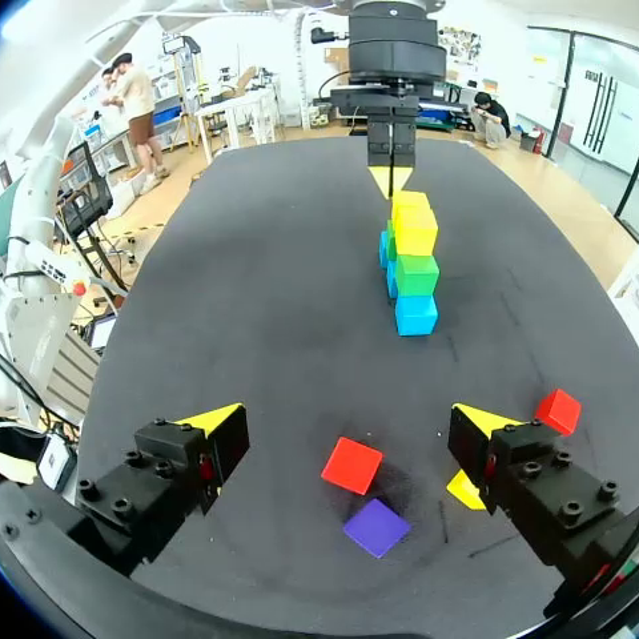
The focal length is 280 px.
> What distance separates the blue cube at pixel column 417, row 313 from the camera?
Its depth is about 9.3 inches.
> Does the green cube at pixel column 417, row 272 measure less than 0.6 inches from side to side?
No.
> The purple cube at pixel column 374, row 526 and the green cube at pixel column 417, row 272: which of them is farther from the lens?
I'd go with the green cube.
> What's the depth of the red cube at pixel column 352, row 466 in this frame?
It's roughly 6.2 inches from the lens.
